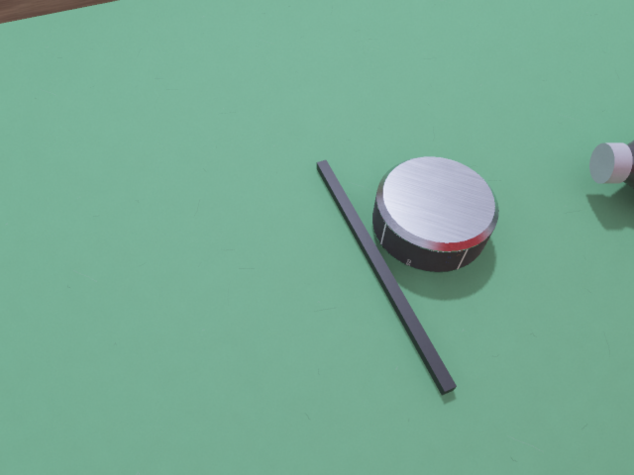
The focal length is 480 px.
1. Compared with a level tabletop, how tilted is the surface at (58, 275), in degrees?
0
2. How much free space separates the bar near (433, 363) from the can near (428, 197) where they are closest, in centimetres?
0.5
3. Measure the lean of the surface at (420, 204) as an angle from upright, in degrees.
90
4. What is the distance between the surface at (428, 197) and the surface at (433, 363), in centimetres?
11.2
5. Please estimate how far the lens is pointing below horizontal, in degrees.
55
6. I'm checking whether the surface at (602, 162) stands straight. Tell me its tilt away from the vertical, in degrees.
0
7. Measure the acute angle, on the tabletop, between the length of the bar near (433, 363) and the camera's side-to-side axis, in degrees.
68
